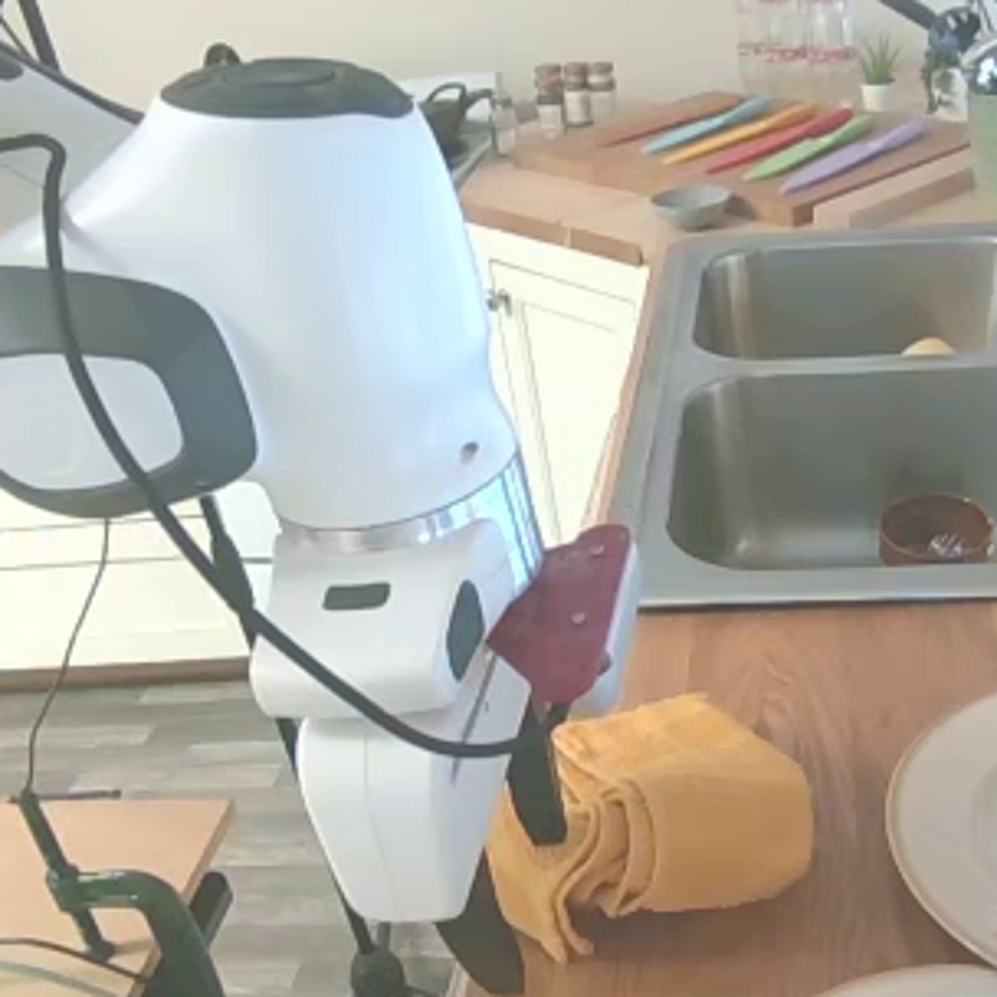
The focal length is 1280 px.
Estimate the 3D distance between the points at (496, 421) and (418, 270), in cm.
6.4
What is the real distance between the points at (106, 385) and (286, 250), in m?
0.068
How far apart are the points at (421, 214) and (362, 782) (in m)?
0.174
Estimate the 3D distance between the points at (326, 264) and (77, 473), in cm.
10.5
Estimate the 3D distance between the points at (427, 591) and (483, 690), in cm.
7.6
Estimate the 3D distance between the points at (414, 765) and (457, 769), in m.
0.043
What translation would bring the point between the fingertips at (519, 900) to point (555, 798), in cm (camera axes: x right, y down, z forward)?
1.4, -4.1, 2.2
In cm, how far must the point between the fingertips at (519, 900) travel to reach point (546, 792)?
4.9
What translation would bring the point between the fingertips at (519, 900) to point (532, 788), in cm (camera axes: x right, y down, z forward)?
0.4, -4.6, 1.7
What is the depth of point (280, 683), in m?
0.398
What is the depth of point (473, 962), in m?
0.512
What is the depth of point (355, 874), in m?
0.420
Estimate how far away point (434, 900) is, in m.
0.422
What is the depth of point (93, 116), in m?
0.476
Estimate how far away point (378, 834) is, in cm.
41.1
